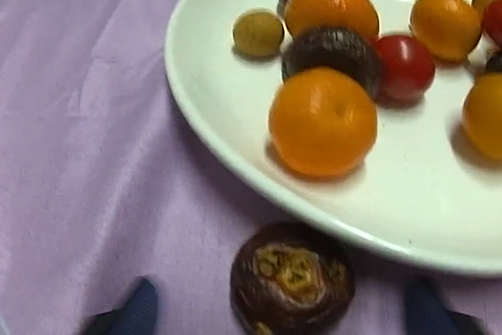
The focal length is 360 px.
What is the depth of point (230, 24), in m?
0.179
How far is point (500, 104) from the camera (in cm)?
11.8
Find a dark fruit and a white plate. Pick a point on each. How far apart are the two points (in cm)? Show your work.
Dark fruit: at (341, 50), depth ≈ 12.5 cm
White plate: at (420, 203), depth ≈ 12.9 cm
Difference in the image plane ≈ 6.4 cm
Depth difference = 12.9 − 12.5 = 0.4 cm
Straight-line distance = √(difference in the image plane² + depth difference²) = √(6.4² + 0.4²) = 6.4 cm
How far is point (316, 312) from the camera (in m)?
0.098
